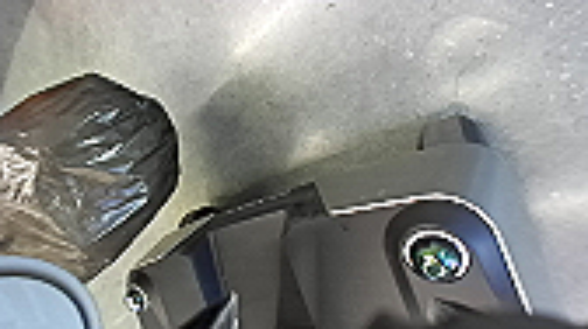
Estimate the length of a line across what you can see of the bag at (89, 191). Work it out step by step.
True span ≈ 30.8 cm
Edges: (89, 75), (89, 278)
Apparent span = 278 − 75 = 203 px
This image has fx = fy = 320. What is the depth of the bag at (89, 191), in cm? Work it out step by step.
Depth = focal length × true span / apparent span = 320 × 30.8 / 203 = 48.6 cm
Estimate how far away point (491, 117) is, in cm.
48.1
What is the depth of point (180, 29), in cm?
72.0
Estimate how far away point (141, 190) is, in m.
0.480
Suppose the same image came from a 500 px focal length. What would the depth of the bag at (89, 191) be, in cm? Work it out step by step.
Depth = focal length × true span / apparent span = 500 × 30.8 / 203 = 75.9 cm
